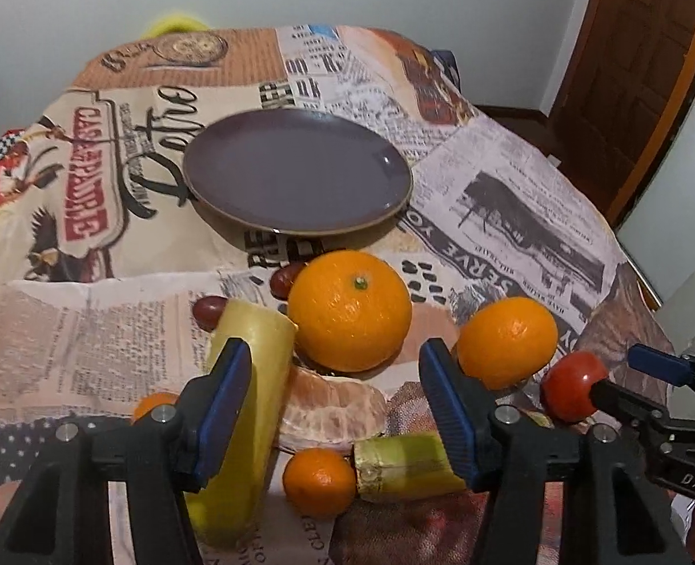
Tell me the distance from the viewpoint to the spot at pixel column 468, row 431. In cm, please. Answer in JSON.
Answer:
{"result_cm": 7.3}
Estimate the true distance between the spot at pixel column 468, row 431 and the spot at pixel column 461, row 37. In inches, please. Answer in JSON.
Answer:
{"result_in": 70.3}
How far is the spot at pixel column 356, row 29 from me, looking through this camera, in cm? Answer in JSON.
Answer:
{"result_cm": 51.9}
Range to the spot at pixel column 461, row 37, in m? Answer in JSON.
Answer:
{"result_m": 1.306}
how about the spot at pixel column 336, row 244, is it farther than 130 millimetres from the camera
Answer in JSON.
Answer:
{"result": true}
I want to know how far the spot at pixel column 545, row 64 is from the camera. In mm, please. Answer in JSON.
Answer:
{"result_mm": 1564}
